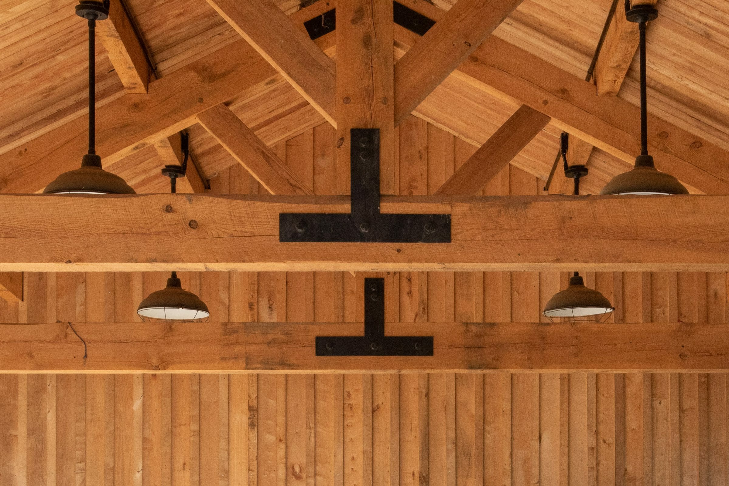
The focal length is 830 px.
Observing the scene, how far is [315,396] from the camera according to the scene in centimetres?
737

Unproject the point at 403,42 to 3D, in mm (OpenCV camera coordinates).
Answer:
(268, -1391, 5730)

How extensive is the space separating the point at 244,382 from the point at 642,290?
364cm

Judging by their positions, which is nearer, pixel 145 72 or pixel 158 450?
pixel 145 72

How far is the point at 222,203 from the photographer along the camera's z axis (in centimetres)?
317

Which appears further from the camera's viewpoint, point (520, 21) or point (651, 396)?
point (651, 396)

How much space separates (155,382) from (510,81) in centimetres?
420

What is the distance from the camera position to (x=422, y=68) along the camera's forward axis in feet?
11.3

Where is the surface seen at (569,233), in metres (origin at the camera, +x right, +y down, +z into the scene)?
(0.78, -0.04, 3.16)

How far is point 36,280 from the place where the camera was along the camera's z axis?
740 centimetres

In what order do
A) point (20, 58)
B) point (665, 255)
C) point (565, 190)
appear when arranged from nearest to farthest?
point (665, 255), point (20, 58), point (565, 190)

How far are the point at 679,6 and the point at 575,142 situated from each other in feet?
6.25

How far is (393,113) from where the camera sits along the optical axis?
10.8 feet

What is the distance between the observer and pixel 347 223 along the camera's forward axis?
317 cm

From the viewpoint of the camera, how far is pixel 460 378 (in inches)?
293

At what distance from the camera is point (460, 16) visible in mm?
3592

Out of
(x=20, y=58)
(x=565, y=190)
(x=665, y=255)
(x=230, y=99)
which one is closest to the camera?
(x=665, y=255)

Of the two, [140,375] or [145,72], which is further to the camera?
[140,375]

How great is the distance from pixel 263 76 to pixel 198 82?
0.42 m

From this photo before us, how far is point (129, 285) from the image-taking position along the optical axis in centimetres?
740

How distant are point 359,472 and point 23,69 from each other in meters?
4.47

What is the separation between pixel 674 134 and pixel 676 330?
164 centimetres

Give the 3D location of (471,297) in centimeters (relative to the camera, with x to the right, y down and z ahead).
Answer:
(97, 49, 748)
